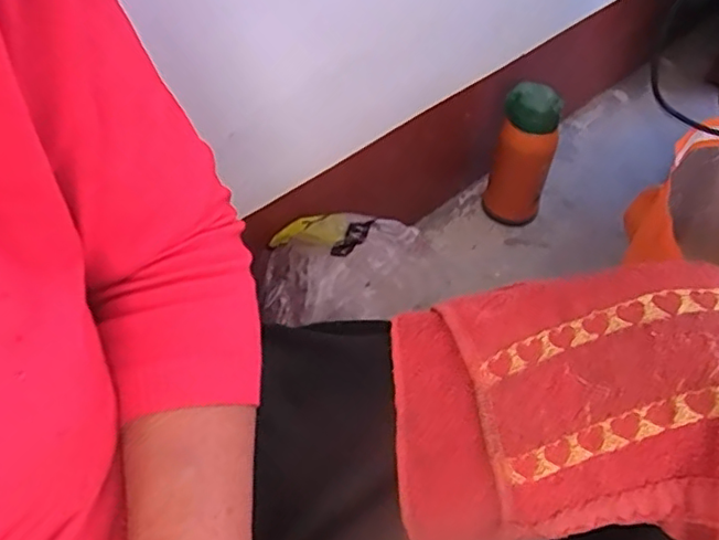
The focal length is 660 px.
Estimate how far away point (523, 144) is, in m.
0.857
